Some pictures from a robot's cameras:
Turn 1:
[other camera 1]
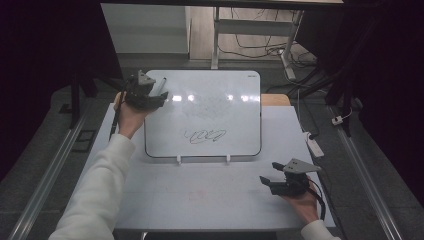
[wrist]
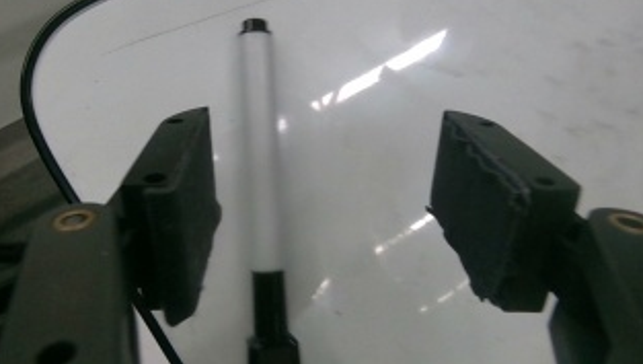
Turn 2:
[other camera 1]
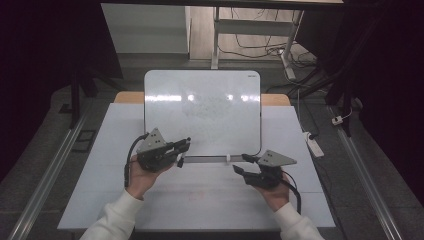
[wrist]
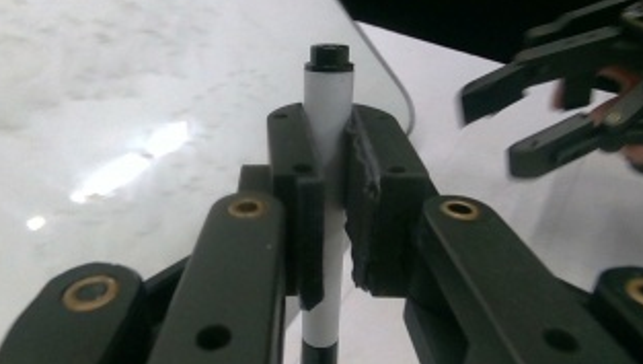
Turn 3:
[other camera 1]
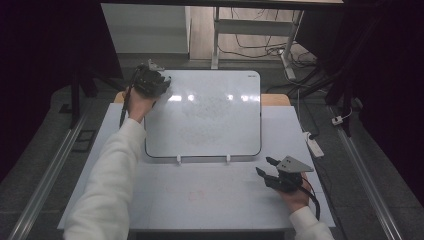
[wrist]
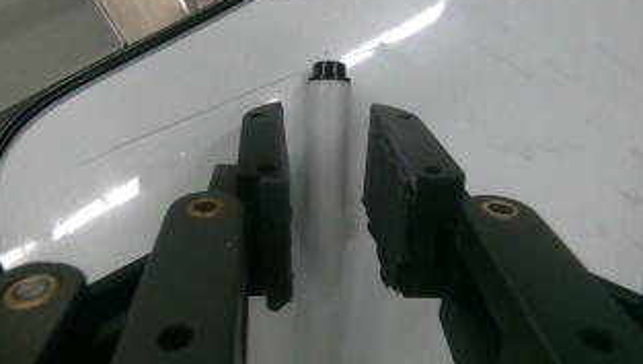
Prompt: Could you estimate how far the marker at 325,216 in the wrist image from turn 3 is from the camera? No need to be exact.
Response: 0.10 metres.

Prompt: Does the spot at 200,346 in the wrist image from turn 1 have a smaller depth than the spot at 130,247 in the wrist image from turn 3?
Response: No.

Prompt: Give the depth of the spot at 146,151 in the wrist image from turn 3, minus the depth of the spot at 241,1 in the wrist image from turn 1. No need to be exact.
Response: -0.04 metres.

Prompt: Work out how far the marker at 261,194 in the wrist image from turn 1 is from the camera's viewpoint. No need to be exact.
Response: 0.14 metres.

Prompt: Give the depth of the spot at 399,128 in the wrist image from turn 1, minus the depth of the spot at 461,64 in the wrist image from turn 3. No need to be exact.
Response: 0.03 metres.

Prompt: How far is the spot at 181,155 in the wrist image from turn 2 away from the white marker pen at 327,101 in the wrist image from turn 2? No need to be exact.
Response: 0.15 metres.

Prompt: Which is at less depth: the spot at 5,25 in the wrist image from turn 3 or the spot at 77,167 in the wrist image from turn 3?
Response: The spot at 77,167 in the wrist image from turn 3.

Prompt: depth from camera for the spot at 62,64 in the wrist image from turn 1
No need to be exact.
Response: 0.13 metres.

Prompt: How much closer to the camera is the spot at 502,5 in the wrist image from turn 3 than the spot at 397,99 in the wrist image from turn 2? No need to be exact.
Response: 0.24 metres.

